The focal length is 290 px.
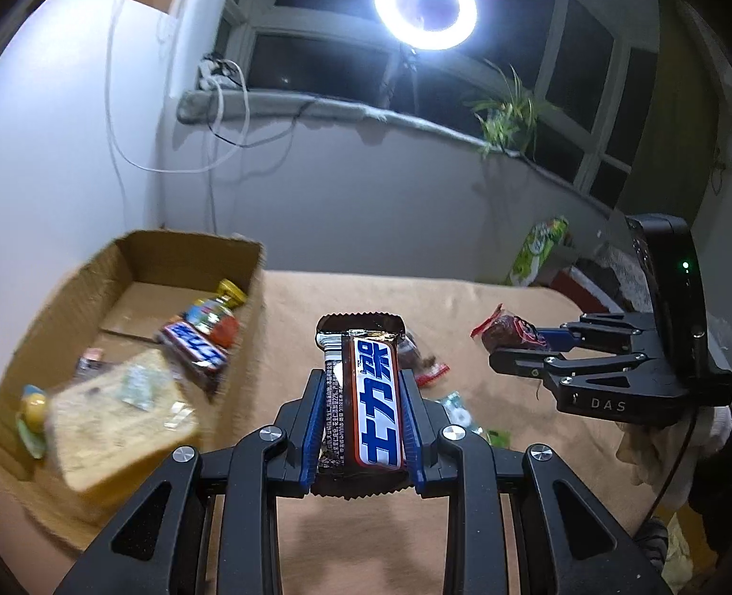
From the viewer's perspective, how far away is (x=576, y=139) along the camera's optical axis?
1.39 meters

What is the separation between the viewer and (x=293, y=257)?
74.8cm

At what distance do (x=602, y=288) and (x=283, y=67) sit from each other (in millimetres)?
1520

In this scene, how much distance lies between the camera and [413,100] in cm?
60.5

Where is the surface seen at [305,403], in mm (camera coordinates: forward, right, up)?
(94, -21, -36)

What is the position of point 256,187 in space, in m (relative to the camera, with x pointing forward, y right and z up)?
(0.616, -0.255, 0.258)

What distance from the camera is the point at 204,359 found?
0.588 ft

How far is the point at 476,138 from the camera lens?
0.68 meters

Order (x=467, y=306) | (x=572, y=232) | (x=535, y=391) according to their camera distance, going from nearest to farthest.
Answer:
1. (x=535, y=391)
2. (x=467, y=306)
3. (x=572, y=232)

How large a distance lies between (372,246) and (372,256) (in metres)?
0.03

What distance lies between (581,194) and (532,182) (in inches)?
11.23

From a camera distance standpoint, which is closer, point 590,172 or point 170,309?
point 170,309

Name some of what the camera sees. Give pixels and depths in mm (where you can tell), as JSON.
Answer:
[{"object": "choc bar", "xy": [375, 405], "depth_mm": 96}, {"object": "white knit glove", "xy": [653, 443]}]

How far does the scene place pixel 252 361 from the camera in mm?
220

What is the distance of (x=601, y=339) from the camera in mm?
163

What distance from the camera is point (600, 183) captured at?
1539mm

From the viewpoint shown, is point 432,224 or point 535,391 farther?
point 432,224

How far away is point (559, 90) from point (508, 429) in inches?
78.73
